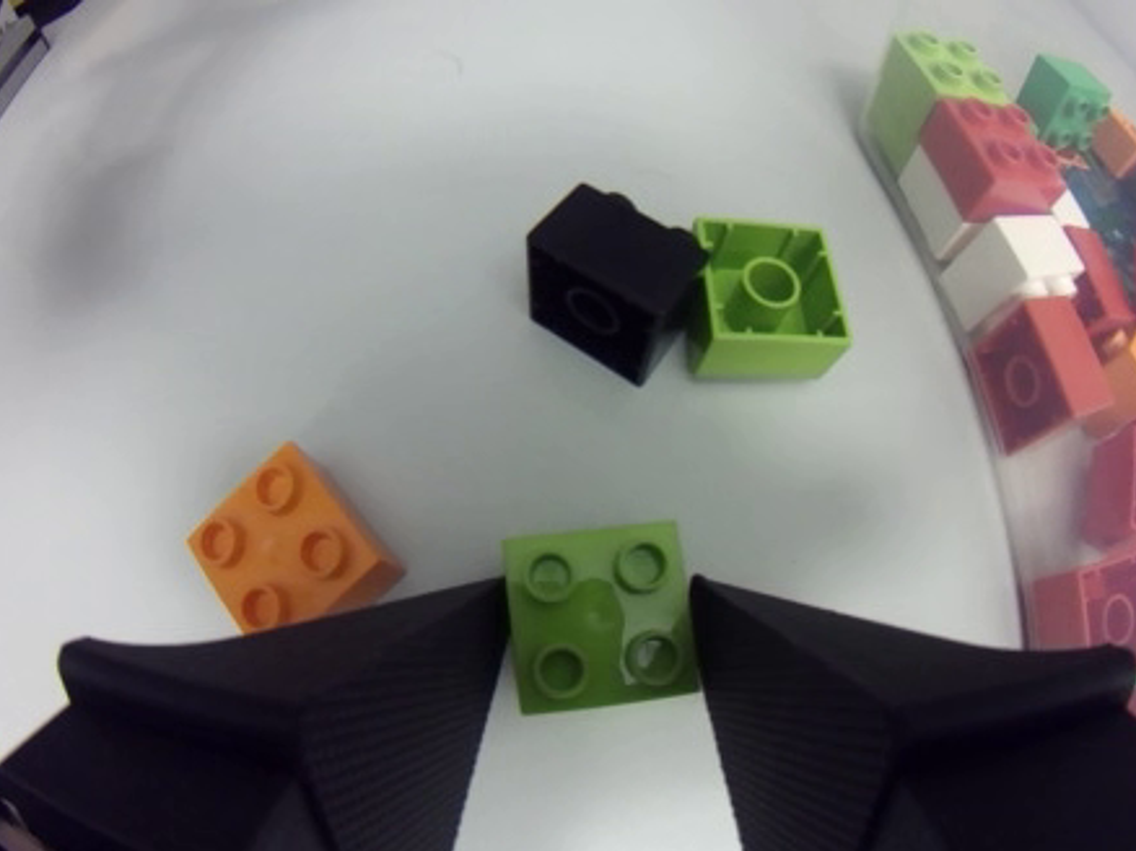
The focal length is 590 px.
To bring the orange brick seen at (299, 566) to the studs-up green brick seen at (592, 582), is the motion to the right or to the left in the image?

Right

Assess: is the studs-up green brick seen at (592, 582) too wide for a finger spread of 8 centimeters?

No

